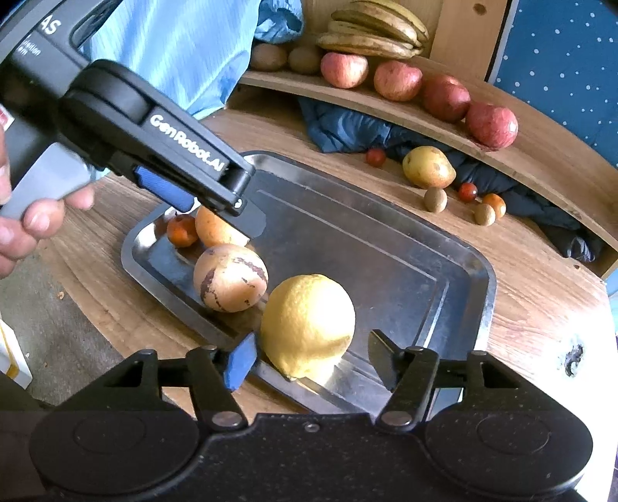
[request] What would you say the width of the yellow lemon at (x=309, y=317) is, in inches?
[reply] 2.1 inches
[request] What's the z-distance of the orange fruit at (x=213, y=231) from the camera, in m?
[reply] About 0.209 meters.
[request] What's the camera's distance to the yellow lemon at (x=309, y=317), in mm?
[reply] Estimated at 152 millimeters.
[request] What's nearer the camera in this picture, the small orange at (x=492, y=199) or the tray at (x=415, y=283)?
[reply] That would be the tray.
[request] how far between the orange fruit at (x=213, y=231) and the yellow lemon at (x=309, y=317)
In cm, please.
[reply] Approximately 10.7 centimeters.
